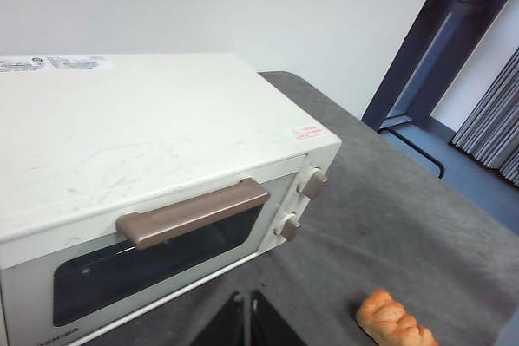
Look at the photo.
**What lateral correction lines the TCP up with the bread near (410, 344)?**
Right: 0.193 m.

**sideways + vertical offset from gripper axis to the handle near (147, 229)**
Left: 0.071 m, down: 0.039 m.

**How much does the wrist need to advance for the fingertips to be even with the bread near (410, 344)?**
0.281 m.

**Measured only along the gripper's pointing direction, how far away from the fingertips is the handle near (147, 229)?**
0.149 m.

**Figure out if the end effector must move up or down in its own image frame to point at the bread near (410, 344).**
Down.

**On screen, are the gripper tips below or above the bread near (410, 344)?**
Above.

